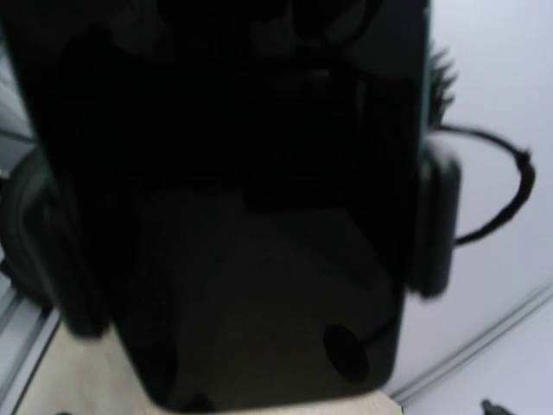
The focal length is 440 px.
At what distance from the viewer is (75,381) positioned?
0.37 meters

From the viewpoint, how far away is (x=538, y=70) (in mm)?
629

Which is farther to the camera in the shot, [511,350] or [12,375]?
[511,350]

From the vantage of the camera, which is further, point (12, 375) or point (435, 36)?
point (435, 36)

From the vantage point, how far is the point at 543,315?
80.5 centimetres

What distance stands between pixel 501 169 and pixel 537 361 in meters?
0.39

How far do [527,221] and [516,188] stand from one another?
80mm

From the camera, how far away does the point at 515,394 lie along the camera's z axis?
74.0cm

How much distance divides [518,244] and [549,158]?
0.18 m

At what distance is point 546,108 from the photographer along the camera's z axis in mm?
657

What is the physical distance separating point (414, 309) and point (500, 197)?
0.27 meters

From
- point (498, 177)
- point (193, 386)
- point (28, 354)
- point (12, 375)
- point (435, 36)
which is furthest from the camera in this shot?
point (498, 177)

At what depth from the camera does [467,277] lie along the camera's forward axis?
80.6 cm

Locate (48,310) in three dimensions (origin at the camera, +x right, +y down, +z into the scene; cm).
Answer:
(-22.2, 10.2, 40.4)

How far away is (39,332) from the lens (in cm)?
37.9

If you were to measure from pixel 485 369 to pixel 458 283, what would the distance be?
0.674 feet

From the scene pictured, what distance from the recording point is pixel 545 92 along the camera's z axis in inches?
25.36

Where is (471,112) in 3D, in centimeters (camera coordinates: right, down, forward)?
(31.6, -15.1, 65.6)

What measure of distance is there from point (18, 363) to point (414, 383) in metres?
0.83

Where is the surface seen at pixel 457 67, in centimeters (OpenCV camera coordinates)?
(28.1, -21.3, 62.2)

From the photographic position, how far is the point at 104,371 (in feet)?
1.34

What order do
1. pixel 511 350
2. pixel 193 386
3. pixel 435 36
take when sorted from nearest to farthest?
pixel 193 386
pixel 435 36
pixel 511 350

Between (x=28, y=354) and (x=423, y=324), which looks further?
(x=423, y=324)
